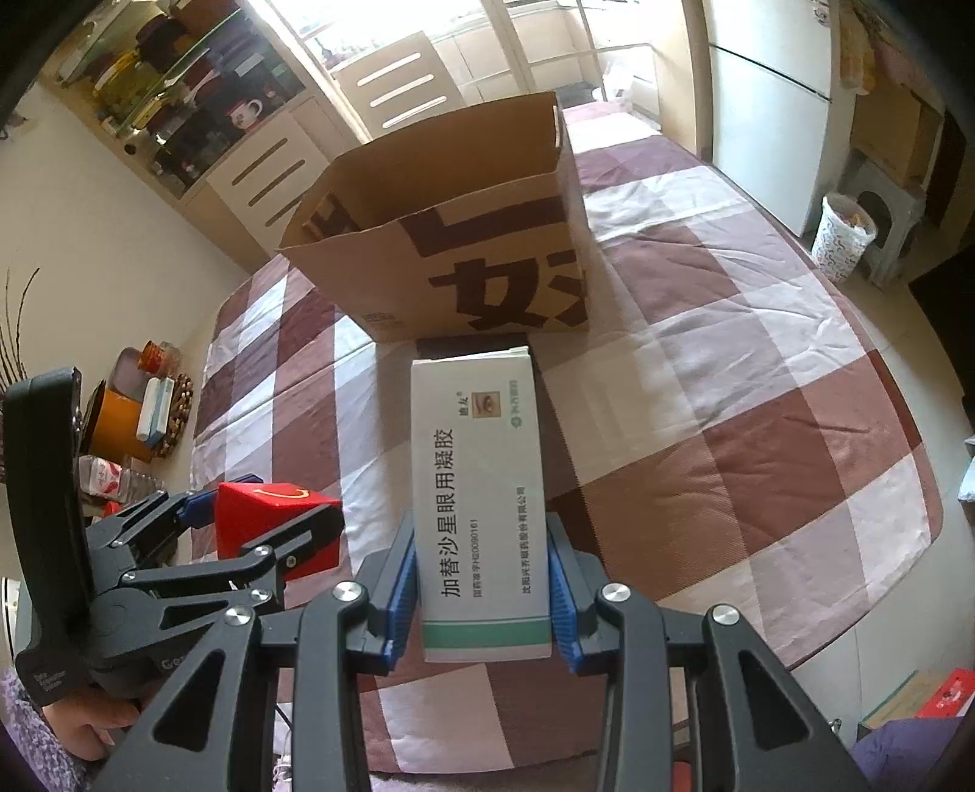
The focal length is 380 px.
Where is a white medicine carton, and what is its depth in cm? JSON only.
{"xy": [479, 499], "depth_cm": 10.2}
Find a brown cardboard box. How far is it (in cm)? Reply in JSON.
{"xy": [451, 223], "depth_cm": 20.5}
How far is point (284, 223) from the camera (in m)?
1.03
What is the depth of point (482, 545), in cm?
9.9
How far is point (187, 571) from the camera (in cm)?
9.9
